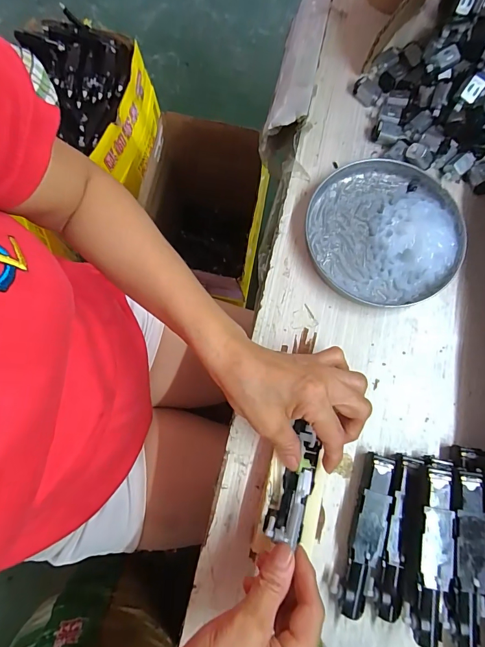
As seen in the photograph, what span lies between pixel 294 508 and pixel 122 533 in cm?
23.1

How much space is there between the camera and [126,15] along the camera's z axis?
1280mm

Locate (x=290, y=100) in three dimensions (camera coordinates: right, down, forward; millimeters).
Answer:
(52, -240, 396)

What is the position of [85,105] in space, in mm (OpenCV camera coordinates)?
(-303, -421, 710)

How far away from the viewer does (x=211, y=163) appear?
80.7 centimetres

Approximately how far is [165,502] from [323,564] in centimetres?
18.9

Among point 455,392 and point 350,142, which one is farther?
point 350,142

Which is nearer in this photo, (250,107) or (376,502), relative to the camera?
(376,502)

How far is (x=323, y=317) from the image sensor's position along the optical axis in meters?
0.342

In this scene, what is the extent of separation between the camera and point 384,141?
373 millimetres

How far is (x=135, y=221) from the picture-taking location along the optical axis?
0.299m

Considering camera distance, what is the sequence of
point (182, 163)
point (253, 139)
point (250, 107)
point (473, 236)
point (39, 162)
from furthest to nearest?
1. point (250, 107)
2. point (182, 163)
3. point (253, 139)
4. point (473, 236)
5. point (39, 162)

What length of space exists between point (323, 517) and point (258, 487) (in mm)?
59

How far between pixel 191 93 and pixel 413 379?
1.241 metres

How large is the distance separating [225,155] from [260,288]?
53.3cm

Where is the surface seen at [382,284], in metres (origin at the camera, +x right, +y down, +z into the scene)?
(0.131, -0.037, 0.346)

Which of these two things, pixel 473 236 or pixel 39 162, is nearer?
pixel 39 162

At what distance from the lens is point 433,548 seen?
26.8cm

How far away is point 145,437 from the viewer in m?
0.421

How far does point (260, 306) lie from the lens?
34.6 cm

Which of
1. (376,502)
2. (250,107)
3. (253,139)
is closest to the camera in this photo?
(376,502)

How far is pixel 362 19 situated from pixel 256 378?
1.441 feet

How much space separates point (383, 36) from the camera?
35.1cm
